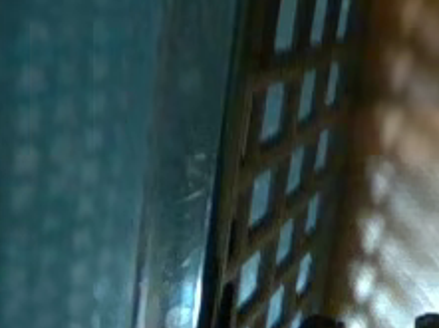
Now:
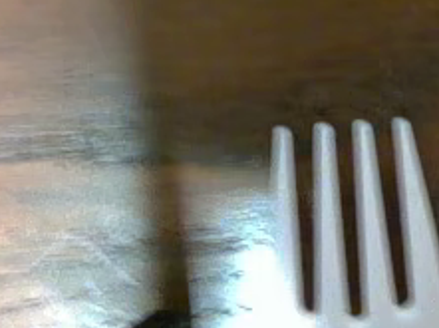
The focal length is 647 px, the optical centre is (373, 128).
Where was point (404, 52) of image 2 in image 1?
out of view
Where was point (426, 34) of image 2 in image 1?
out of view
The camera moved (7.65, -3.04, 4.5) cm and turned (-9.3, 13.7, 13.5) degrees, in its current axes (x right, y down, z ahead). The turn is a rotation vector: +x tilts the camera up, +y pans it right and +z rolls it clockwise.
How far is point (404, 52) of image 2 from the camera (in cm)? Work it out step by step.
Match in image 1: out of view, so can't triangulate
Depth by eye ≈ 8.3 cm
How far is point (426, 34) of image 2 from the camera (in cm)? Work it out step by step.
Match in image 1: out of view, so can't triangulate
Depth by eye ≈ 8.2 cm
